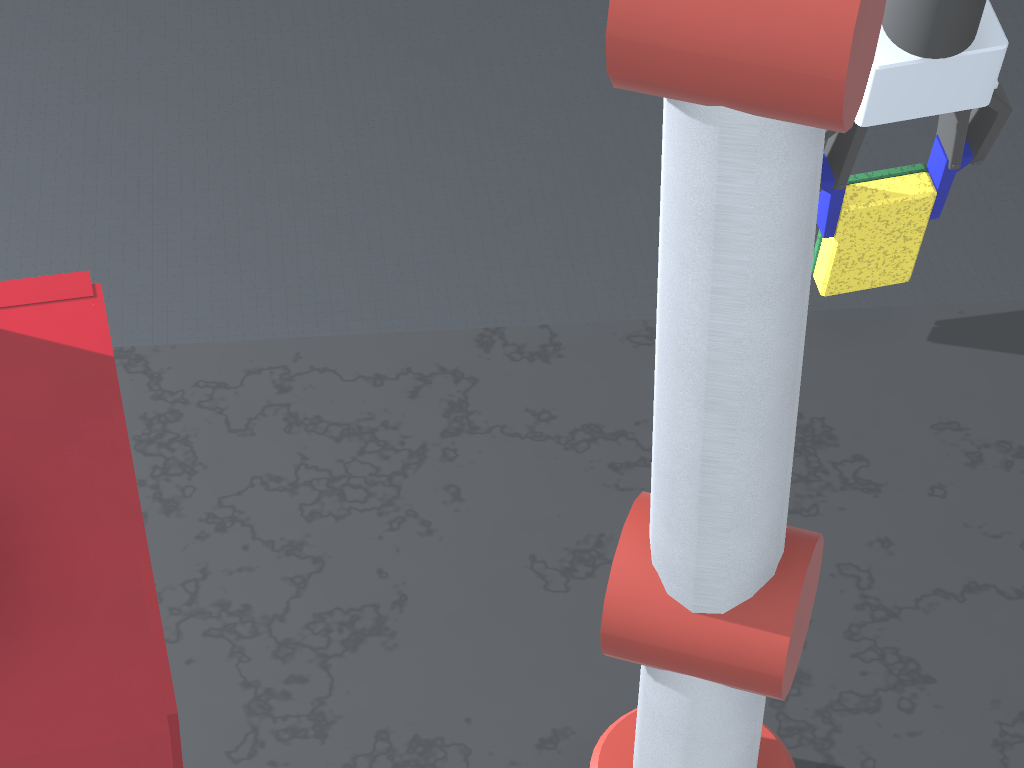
Which one is more in the foreground, the spot at (x=647, y=723) or the sponge located at (x=875, y=231)? Use a full sentence. -> Of the spot at (x=647, y=723) and the sponge located at (x=875, y=231), the shallower in depth is the spot at (x=647, y=723).
Is the spot at (x=198, y=36) more in the foreground than the spot at (x=882, y=659)? Reply YES or NO. -> NO.
Work out how far the spot at (x=974, y=160) is from the camera's viewpoint. Use a full sentence. -> The spot at (x=974, y=160) appears at a camera distance of 143 centimetres.
